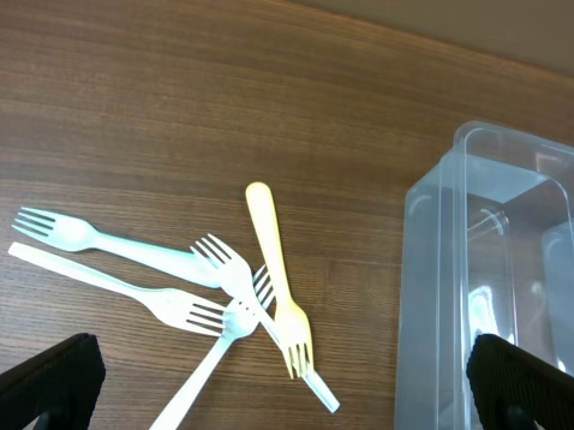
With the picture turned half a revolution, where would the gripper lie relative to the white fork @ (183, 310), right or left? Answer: left
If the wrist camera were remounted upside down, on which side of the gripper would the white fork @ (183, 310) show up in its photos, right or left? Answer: right
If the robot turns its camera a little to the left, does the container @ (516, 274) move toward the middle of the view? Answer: no
